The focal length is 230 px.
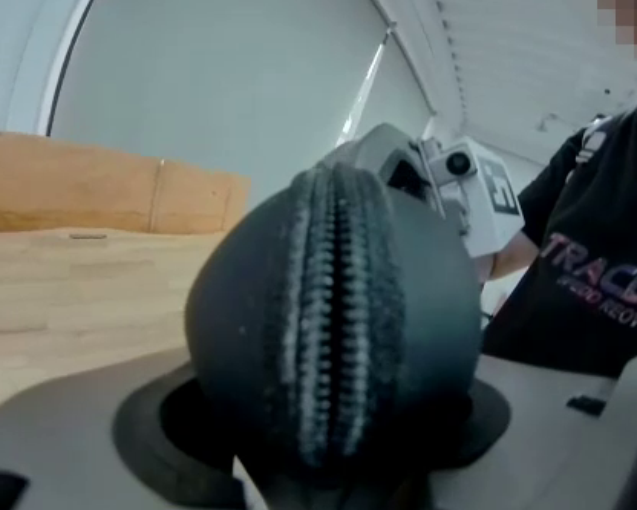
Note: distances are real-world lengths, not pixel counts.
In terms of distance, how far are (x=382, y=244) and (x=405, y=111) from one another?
2674 millimetres

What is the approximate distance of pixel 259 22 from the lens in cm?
73.6

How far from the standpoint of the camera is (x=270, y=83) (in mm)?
973

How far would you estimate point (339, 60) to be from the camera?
1186 mm

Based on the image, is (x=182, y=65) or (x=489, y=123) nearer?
(x=182, y=65)

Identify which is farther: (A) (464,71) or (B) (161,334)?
(A) (464,71)

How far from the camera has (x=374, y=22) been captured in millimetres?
1179

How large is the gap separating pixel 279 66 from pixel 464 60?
7.227ft

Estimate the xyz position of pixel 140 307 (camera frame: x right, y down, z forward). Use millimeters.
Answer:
(-378, 121, 418)

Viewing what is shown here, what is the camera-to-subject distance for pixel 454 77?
6.640 ft

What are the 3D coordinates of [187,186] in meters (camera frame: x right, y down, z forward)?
(-0.483, -0.246, 0.752)

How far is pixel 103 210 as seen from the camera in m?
0.554

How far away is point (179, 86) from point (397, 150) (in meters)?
1.016

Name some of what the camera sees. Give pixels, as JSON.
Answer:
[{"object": "black glasses case", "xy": [337, 328]}, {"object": "zipper", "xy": [334, 281]}]

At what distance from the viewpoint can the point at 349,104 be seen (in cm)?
147.9

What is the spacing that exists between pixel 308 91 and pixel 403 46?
4.076 ft

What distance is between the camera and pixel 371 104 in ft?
5.413

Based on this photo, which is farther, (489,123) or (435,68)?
(489,123)
